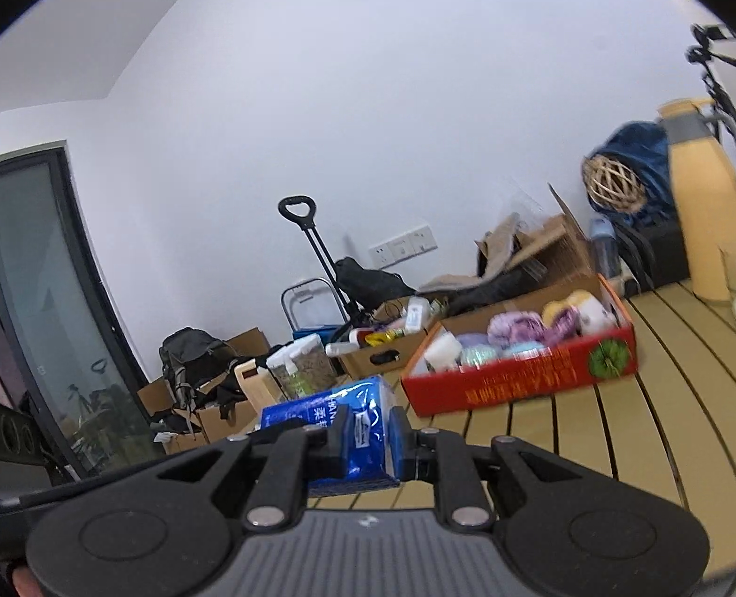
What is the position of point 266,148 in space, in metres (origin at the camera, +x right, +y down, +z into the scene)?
(-0.427, -0.646, 1.348)

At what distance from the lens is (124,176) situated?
1735mm

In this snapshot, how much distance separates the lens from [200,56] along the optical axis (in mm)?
1305

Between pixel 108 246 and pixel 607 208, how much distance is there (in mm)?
2308

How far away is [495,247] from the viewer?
823mm

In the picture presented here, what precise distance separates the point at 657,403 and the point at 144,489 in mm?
415

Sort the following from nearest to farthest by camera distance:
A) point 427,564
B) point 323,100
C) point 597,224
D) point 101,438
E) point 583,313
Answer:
1. point 427,564
2. point 583,313
3. point 597,224
4. point 323,100
5. point 101,438

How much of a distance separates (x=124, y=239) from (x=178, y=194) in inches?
18.26

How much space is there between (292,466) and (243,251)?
1.607m

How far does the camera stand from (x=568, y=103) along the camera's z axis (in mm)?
858

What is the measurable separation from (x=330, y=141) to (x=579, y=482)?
1.352m

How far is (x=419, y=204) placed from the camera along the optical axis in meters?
1.183

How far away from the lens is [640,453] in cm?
22.1

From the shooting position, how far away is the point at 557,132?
909mm

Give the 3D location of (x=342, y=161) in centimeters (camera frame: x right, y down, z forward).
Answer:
(-9.6, -51.8, 124.6)

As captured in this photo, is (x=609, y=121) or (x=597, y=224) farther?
(x=609, y=121)

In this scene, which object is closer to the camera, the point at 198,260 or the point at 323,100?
the point at 323,100

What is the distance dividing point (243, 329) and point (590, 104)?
1.795 meters

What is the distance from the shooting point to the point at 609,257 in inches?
24.24

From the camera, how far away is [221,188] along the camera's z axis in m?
1.500

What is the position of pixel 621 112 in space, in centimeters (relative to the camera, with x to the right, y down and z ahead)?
(80.6, -63.1, 78.4)

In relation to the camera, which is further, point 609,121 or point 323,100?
point 323,100

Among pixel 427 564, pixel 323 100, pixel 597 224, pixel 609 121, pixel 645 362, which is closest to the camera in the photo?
pixel 427 564
